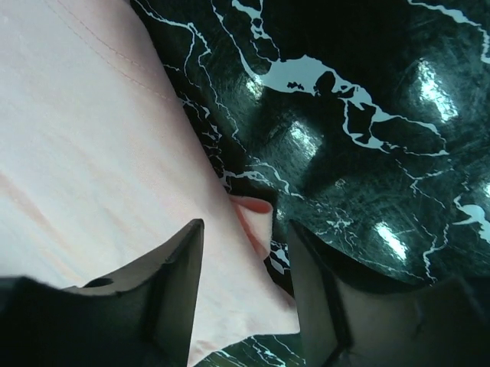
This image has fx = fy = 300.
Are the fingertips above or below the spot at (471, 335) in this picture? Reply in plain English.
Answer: The fingertips appear above the spot at (471, 335) in the picture.
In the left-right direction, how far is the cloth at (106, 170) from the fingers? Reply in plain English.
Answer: Should be 8.8 cm left.
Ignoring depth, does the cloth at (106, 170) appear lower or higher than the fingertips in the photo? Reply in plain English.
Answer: The cloth at (106, 170) is higher in the photo.
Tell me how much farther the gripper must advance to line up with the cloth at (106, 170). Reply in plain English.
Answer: Around 4.9 cm forward.
